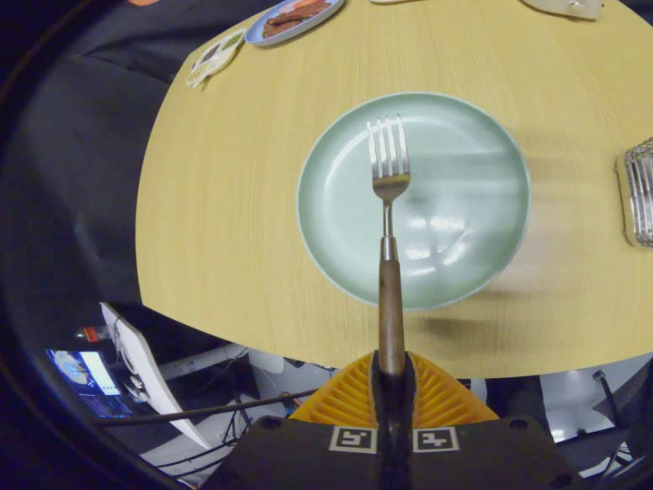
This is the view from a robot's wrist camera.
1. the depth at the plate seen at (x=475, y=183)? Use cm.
I'd estimate 19.7cm.
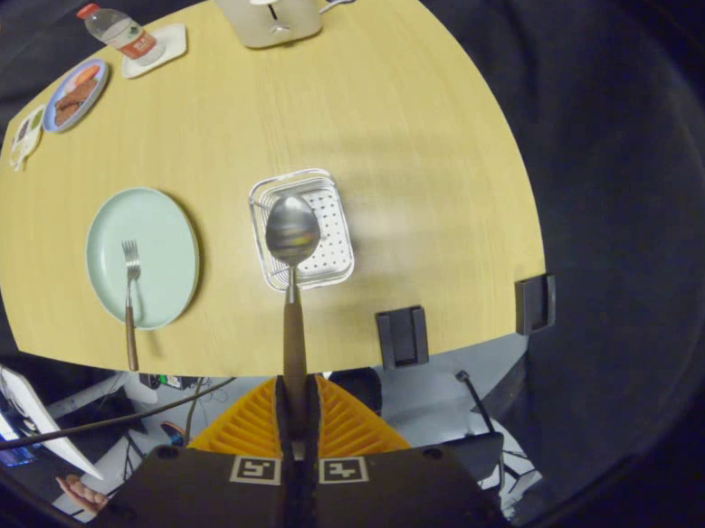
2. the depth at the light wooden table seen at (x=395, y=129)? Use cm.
I'd estimate 31.2cm.
